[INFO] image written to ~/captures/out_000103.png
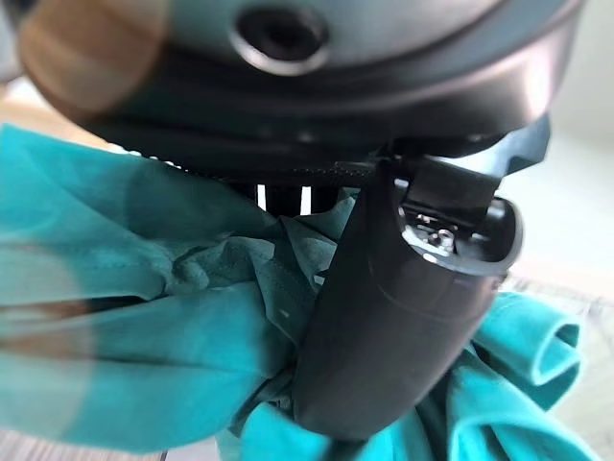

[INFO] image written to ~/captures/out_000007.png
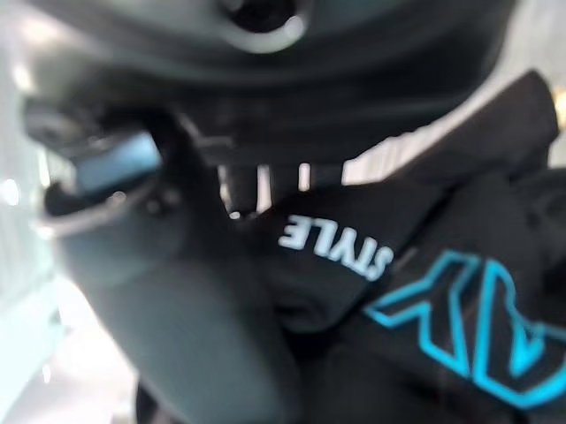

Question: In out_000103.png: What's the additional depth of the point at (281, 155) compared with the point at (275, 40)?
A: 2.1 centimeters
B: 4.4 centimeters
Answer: A

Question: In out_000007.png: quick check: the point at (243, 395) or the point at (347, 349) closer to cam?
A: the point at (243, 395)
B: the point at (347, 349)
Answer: A

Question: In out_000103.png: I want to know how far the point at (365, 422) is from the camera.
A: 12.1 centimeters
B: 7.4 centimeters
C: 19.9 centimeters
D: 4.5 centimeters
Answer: B

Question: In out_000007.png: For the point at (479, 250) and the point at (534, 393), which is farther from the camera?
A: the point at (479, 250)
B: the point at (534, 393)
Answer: A

